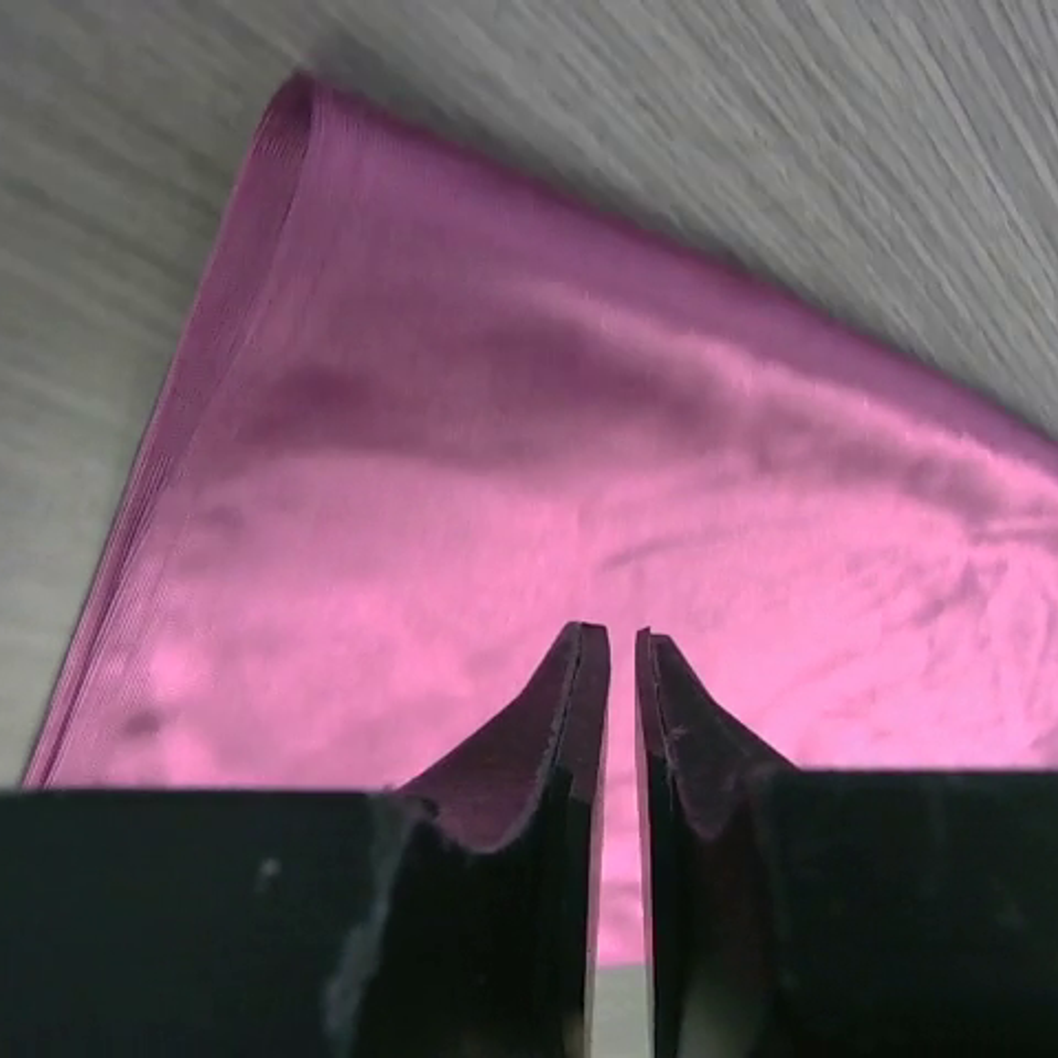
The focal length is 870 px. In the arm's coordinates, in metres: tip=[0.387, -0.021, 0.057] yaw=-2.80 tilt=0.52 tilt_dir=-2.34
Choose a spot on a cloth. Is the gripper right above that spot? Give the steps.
Cloth: pixel (466, 419)
Where the gripper would land: (519, 503)
Error right in the image ≈ -0.010 m
Error up in the image ≈ 0.024 m
Image right, in the arm's axes = (cos(yaw), sin(yaw)) = (cos(-2.80), sin(-2.80)) = (-0.942, -0.335)
Image up, in the arm's axes = (-sin(yaw), cos(yaw)) = (0.335, -0.942)
Move = error right · image right + error up · image up = -0.010 · (-0.942, -0.335) + 0.024 · (0.335, -0.942) = (0.017, -0.019) m
New position = tip + move = (0.387, -0.021) + (0.017, -0.019) = (0.404, -0.040) m
Length of the move = √(0.017² + (-0.019)²) = 0.025 m
Lined up (within 0.02 m)? 0.025 ≥ 0.02, so no
